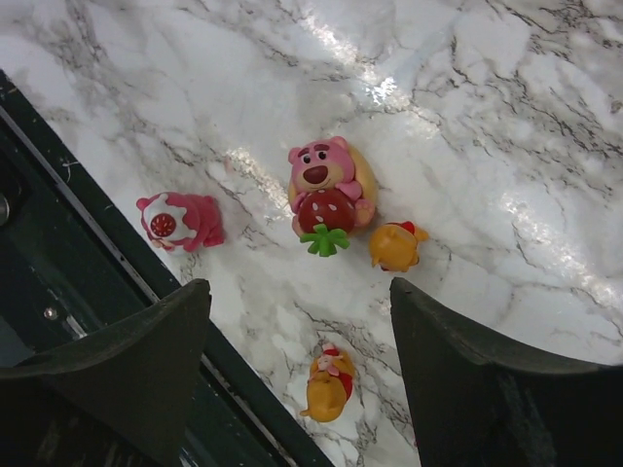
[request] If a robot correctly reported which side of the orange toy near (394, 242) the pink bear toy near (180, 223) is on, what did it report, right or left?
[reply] Left
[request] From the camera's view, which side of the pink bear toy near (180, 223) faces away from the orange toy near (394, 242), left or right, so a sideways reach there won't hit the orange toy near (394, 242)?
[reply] Left
